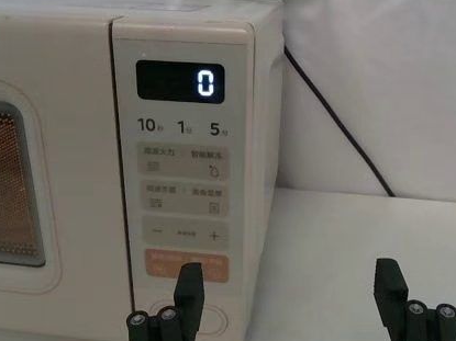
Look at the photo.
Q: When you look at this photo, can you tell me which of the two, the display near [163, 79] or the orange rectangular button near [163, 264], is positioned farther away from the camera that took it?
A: orange rectangular button
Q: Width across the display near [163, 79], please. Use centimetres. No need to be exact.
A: 2
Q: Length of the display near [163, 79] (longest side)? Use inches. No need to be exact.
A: 2
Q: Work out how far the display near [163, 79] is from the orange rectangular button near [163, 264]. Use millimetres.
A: 135
